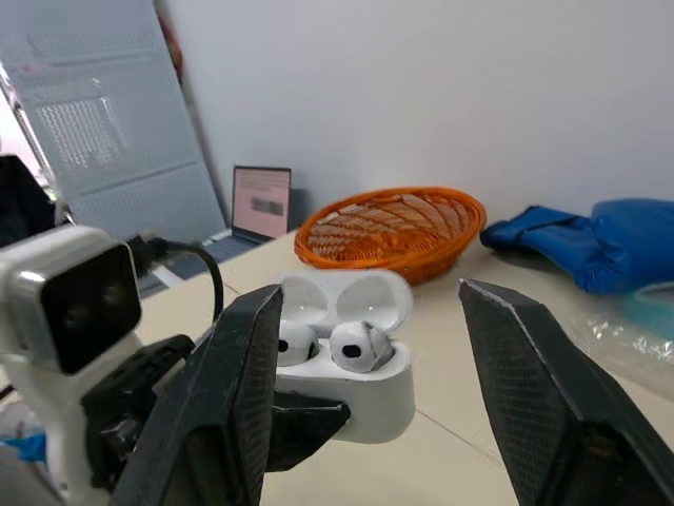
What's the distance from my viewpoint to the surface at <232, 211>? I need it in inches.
49.6 inches.
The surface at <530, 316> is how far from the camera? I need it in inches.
2.9 inches.
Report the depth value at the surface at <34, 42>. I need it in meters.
1.094 meters.
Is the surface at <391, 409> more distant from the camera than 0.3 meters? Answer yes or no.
No.
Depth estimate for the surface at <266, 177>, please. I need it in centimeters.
111.5 centimeters.
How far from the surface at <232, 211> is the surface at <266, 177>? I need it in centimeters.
21.1 centimeters.
